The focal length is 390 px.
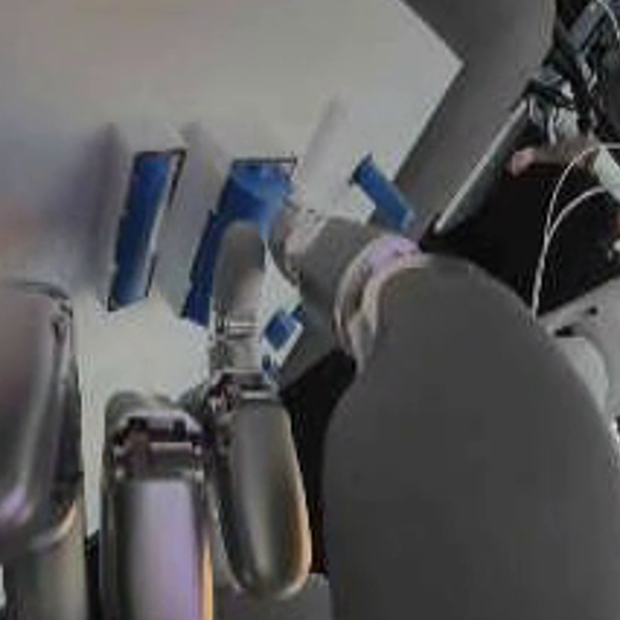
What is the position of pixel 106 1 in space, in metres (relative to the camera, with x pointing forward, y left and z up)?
(0.076, 0.048, 0.060)

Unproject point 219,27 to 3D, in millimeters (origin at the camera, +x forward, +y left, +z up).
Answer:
(107, 27, 70)

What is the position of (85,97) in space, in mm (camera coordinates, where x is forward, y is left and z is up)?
(87, 58, 46)

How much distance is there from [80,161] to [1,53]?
3.7 centimetres

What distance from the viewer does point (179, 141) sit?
0.369ft

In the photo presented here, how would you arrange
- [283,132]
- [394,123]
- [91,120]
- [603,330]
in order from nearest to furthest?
[91,120] → [283,132] → [394,123] → [603,330]

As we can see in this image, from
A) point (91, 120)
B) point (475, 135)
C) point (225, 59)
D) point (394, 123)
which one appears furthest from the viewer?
point (475, 135)

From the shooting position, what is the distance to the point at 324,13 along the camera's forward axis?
0.137 meters

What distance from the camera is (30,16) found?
63mm

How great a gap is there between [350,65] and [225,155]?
3.37 inches

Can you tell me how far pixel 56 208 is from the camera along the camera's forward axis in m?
0.099

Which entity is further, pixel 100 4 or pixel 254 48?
pixel 254 48

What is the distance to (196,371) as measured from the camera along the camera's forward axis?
26.0 centimetres

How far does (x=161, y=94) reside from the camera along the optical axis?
10.7 centimetres

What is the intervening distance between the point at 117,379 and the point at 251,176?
11.3 centimetres

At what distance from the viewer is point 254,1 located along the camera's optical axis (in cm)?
11.0

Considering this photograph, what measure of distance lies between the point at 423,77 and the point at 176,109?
0.191 meters

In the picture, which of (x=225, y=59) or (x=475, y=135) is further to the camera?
(x=475, y=135)

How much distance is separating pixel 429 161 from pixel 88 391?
0.363 meters

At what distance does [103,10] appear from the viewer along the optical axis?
7.7 cm

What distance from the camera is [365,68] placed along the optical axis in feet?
0.601

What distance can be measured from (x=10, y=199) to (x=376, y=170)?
0.201 meters

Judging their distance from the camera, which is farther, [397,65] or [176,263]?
[397,65]
